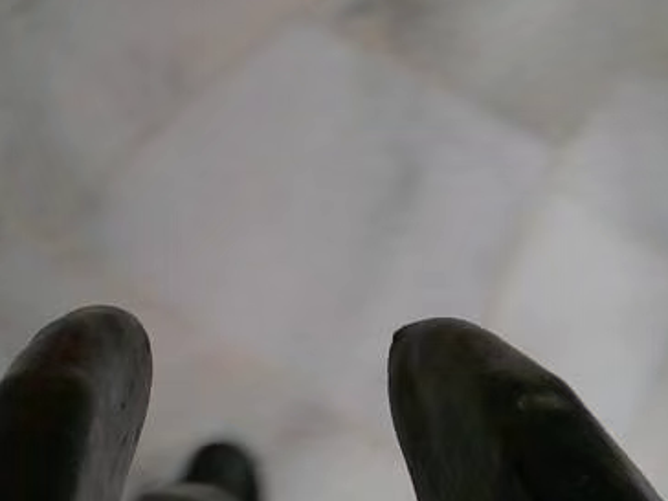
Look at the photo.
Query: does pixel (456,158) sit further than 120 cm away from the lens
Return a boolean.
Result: false
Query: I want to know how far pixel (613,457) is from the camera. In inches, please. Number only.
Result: 2.6
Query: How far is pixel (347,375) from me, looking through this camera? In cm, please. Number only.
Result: 61.6
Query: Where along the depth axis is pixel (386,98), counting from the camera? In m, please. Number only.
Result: 0.651
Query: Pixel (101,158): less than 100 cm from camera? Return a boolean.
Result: true
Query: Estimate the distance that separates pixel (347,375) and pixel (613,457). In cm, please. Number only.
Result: 55.6
